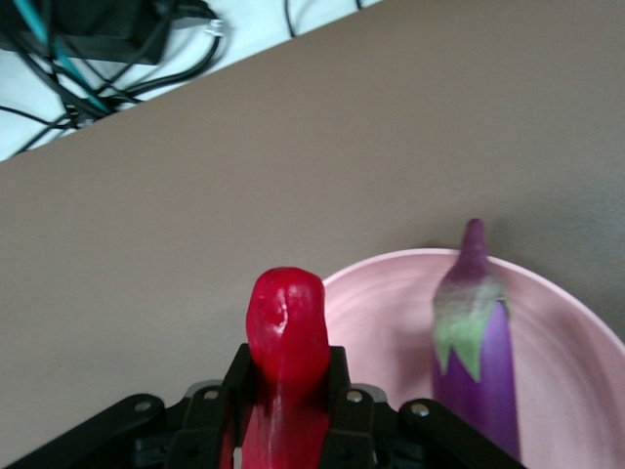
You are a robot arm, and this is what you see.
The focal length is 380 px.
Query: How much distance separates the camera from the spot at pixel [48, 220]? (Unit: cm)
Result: 29.5 cm
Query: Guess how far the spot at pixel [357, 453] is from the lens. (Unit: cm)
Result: 8.5 cm
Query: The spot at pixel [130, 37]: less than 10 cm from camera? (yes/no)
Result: No
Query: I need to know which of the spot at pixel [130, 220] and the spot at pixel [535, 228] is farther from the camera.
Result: The spot at pixel [130, 220]
